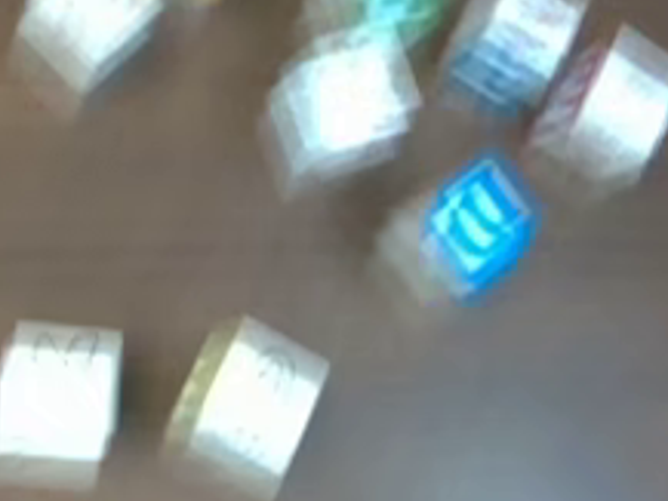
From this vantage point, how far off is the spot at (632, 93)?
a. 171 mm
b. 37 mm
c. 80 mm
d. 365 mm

d

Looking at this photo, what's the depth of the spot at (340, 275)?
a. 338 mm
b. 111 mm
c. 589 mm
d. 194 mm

a

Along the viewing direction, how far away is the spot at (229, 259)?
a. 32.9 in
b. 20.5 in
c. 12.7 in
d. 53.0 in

c

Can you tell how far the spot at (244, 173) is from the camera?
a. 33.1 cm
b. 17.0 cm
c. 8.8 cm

a

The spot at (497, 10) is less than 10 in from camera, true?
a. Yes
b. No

b

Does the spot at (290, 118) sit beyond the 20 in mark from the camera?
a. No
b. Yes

a

